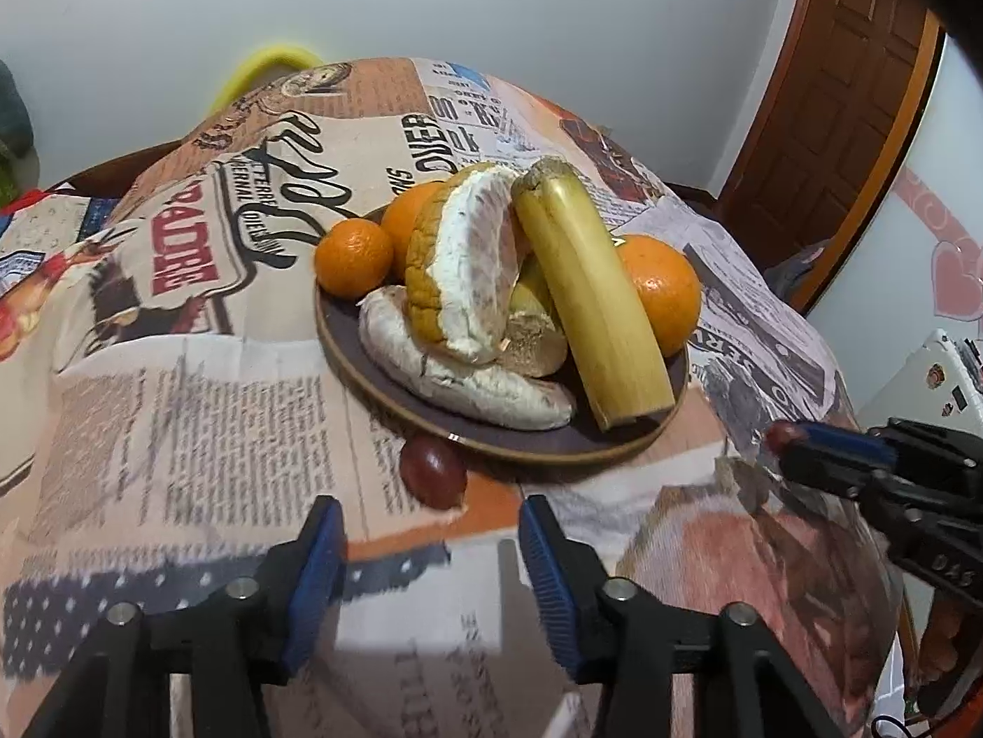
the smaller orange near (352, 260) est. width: 4 cm.
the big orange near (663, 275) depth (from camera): 17 cm.
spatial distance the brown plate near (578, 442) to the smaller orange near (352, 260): 12 cm.
